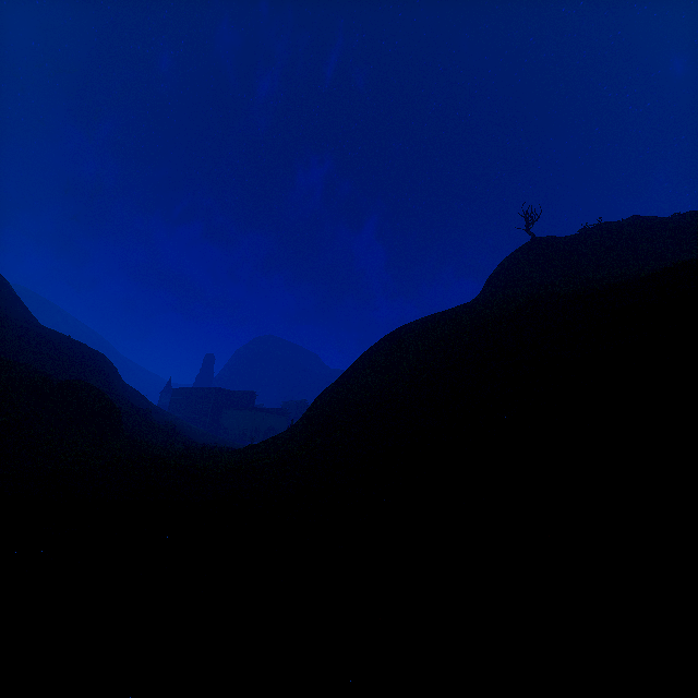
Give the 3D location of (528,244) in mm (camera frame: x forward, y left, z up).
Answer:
(30734, -15799, 9172)

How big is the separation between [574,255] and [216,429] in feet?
236

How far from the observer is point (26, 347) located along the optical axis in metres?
32.2

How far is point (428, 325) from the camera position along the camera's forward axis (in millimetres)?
23062

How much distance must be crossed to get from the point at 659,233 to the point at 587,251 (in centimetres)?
517

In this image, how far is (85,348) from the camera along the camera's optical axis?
134ft

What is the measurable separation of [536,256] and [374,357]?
1717 cm

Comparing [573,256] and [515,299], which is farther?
[573,256]

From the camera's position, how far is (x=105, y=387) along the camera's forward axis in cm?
3662

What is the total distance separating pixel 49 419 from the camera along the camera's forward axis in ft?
52.2

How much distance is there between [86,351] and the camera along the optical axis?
4006 centimetres

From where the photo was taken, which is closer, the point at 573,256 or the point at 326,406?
the point at 326,406

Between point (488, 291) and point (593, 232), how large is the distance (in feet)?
32.2

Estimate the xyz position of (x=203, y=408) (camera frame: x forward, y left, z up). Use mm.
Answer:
(76438, 31889, -13018)

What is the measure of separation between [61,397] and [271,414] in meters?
57.0

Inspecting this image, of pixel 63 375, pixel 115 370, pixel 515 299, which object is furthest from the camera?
pixel 115 370

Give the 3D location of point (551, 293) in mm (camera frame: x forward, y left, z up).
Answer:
(16750, -9710, 2643)

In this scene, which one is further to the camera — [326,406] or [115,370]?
[115,370]

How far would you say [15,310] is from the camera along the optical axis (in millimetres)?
42656

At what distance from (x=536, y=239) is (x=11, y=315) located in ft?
182

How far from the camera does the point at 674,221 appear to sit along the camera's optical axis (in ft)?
86.6

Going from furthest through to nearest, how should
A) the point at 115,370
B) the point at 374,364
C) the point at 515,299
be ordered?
the point at 115,370 > the point at 374,364 > the point at 515,299

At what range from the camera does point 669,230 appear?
84.7ft
